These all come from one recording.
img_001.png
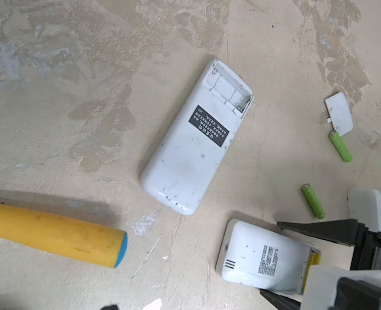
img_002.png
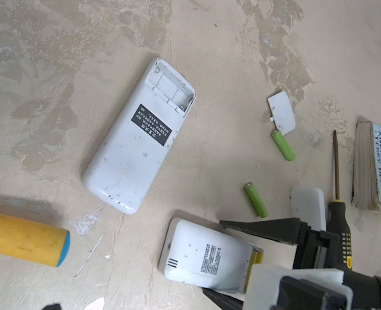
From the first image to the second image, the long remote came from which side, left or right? right
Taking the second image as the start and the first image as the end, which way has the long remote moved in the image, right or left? right
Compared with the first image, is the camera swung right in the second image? yes
